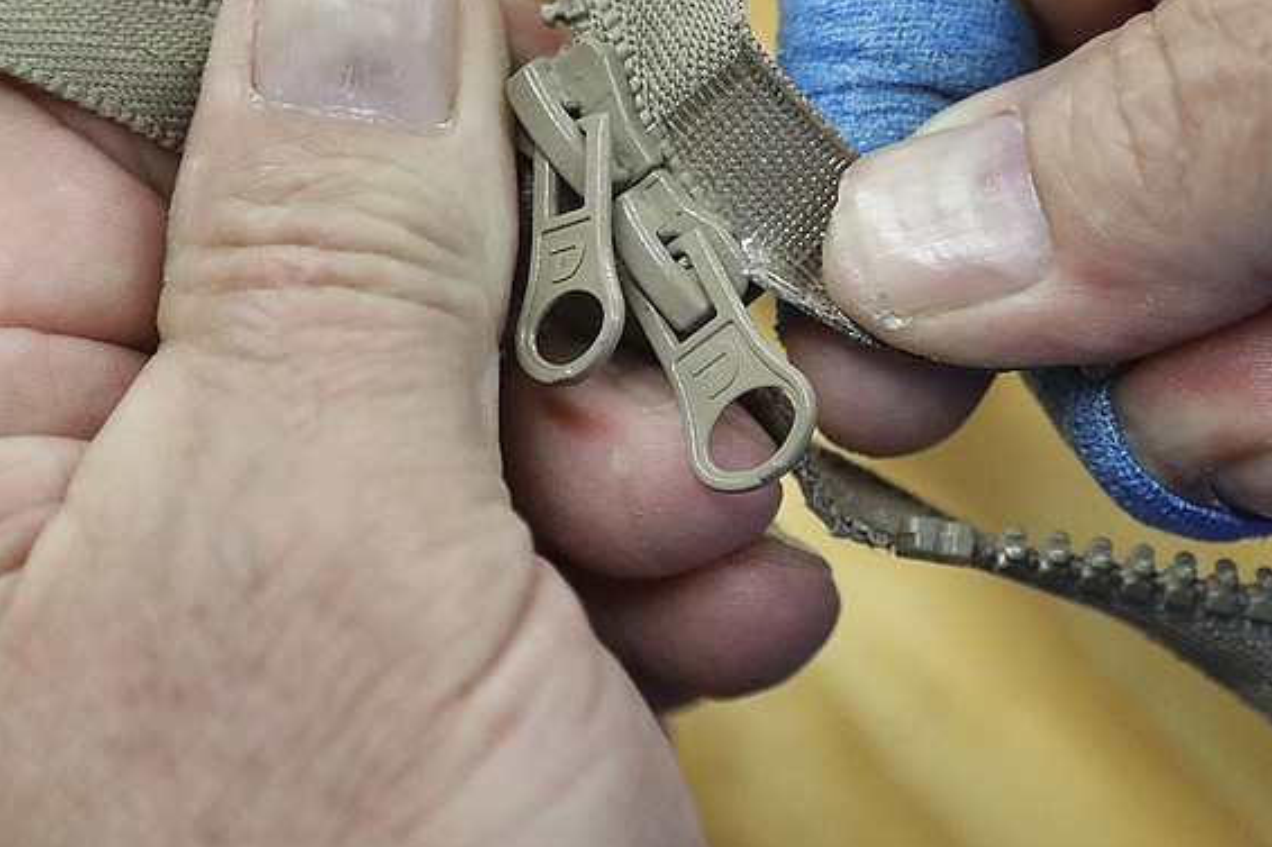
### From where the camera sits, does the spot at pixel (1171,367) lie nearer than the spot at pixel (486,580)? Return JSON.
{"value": false}

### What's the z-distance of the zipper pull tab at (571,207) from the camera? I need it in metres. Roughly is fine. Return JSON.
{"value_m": 0.18}

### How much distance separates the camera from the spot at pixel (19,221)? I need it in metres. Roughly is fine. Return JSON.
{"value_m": 0.17}

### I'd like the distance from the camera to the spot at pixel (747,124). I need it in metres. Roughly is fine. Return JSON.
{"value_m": 0.18}

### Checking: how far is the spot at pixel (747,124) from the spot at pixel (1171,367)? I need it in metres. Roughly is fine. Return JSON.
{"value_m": 0.04}

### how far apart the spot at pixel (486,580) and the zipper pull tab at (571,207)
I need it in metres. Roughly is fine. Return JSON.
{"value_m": 0.03}

